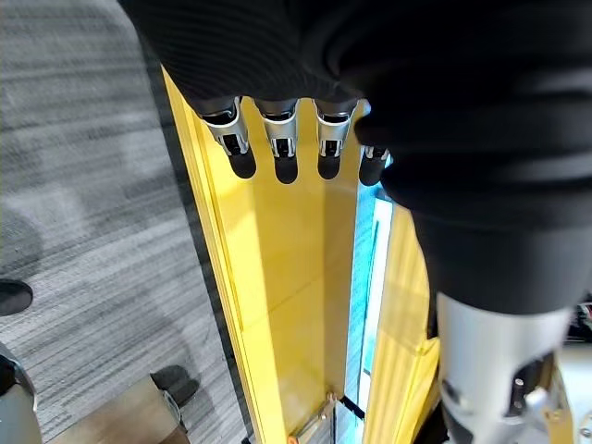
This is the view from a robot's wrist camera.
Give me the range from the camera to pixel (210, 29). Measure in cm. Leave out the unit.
6.3
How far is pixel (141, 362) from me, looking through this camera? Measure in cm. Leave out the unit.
71.8
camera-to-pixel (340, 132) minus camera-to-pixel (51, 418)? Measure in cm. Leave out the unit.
-44.2
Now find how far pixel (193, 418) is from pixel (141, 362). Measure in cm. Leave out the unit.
35.0
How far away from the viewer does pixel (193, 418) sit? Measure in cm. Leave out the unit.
93.2
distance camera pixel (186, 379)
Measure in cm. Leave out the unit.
84.8
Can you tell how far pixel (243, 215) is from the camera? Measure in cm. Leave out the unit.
50.7
